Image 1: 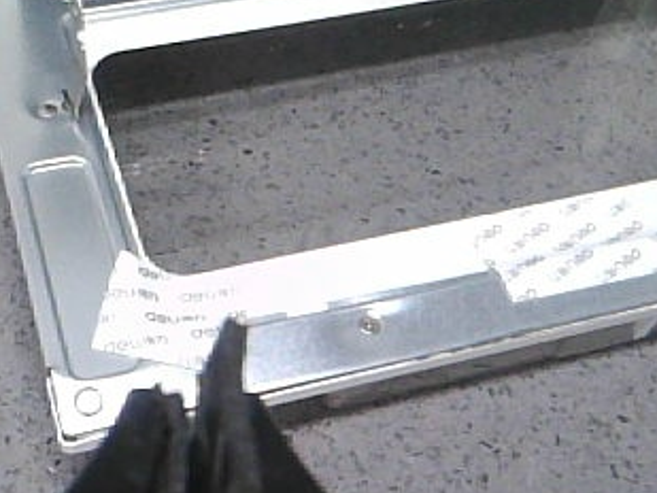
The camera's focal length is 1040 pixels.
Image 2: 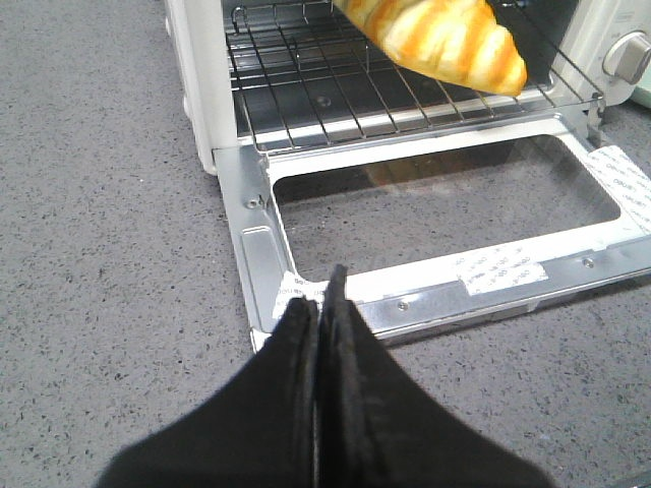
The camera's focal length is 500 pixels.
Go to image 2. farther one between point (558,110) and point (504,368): Point (558,110).
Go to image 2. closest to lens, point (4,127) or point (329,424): Point (329,424).
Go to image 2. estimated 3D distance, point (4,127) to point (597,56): 47.9 centimeters.
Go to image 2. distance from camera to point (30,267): 32.6 centimeters.
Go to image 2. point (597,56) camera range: 37.9 centimeters.
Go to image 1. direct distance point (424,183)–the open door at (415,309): 8.5 centimeters.
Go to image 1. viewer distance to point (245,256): 32.6 centimeters.
